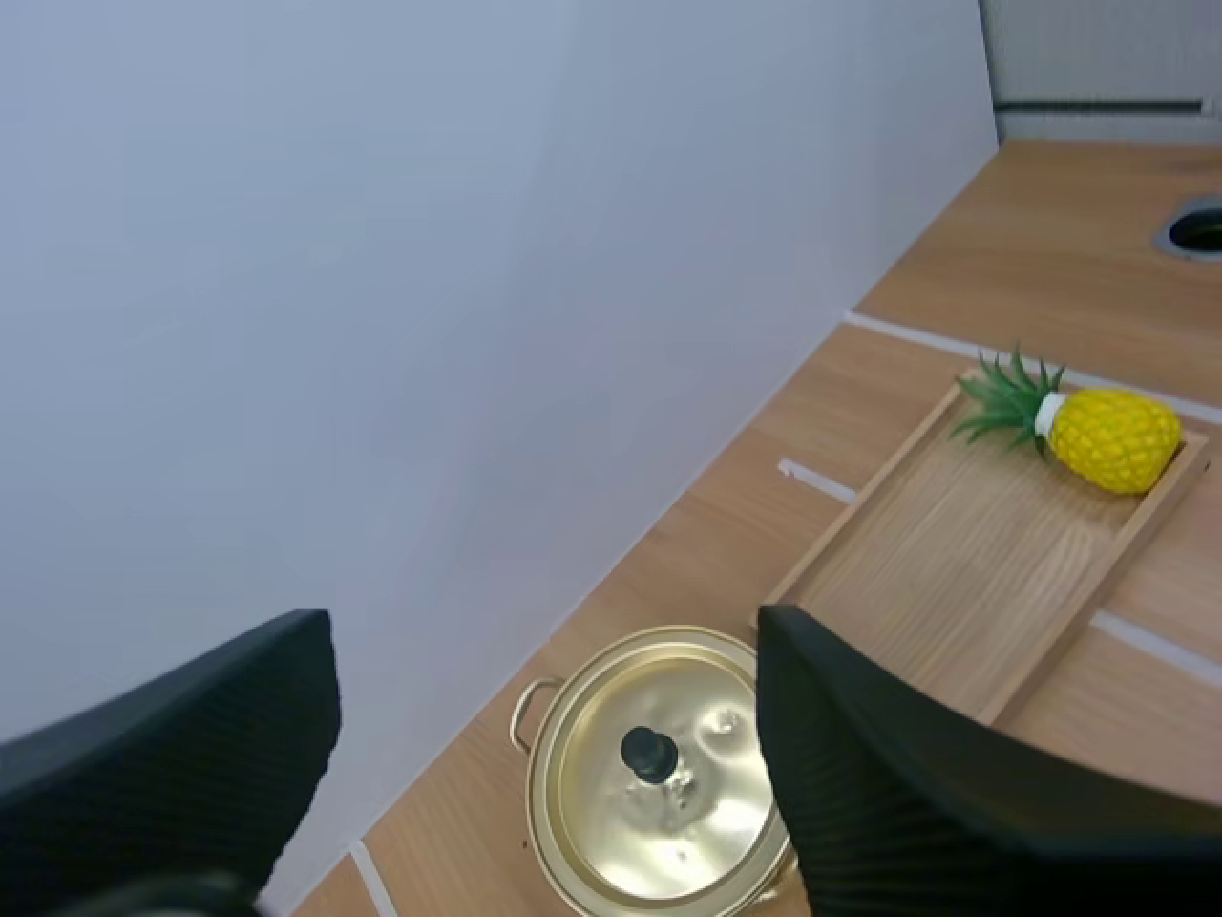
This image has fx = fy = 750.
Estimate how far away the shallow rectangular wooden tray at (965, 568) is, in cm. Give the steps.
Actual size ≈ 16.3 cm
Edges: (898, 453), (1097, 603)
Size in the image = √((1097 − 898)² + (603 − 453)²) = 249 px
Depth = focal length × actual size / size in the image = 750 × 16.3 / 249 = 49.1 cm
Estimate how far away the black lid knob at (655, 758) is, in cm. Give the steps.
Actual size ≈ 3.3 cm
Edges: (628, 731), (671, 774)
Size in the image = √((671 − 628)² + (774 − 731)²) = 61 px
Depth = focal length × actual size / size in the image = 750 × 3.3 / 61 = 40.6 cm
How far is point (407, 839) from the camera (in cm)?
55.7
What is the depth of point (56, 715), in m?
0.405
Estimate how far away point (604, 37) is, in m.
0.451
